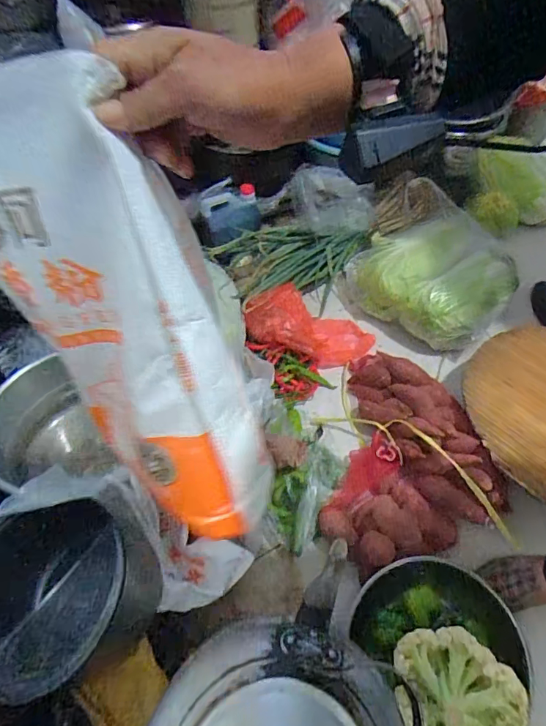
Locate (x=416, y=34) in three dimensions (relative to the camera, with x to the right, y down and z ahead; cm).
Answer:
(8.4, -19.2, 25.5)

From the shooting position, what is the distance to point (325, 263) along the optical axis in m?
1.253

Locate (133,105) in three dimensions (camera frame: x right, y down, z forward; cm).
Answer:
(-7.7, -14.4, 25.7)

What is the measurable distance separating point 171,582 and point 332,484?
378 millimetres

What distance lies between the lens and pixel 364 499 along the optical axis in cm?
92.2

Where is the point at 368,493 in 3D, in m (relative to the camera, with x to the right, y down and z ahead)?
(0.198, 0.269, 0.931)

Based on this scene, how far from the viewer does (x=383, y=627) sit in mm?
794

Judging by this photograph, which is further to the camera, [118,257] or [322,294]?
[322,294]

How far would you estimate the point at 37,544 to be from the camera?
2.443ft

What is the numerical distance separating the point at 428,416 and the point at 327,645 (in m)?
0.613

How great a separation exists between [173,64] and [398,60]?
0.130m

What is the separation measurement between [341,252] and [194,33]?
105.7cm

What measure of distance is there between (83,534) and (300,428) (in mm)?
472

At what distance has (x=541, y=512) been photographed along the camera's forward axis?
0.817 meters

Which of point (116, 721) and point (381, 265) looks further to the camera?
point (381, 265)

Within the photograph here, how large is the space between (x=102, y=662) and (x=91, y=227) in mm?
610

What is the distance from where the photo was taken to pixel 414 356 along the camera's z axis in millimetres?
1142

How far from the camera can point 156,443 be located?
0.395 meters

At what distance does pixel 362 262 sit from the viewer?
1.273m

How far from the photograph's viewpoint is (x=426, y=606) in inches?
31.80

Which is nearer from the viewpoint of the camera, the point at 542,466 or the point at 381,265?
the point at 542,466

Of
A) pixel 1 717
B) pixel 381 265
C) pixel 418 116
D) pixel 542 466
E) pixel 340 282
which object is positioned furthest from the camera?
pixel 340 282

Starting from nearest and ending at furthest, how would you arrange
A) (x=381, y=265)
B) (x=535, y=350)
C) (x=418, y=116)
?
(x=418, y=116) → (x=535, y=350) → (x=381, y=265)
